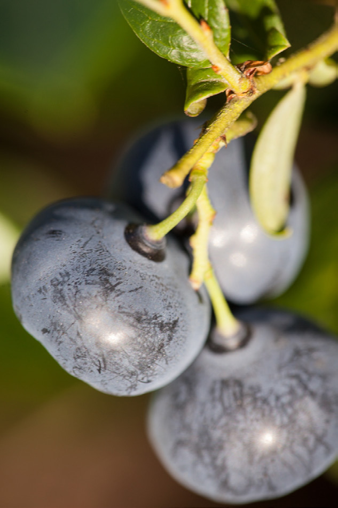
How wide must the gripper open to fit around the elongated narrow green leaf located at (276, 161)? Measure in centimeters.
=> 0.3 centimeters
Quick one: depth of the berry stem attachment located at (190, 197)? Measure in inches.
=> 1.7 inches
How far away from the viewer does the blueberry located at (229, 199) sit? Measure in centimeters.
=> 5.3 centimeters
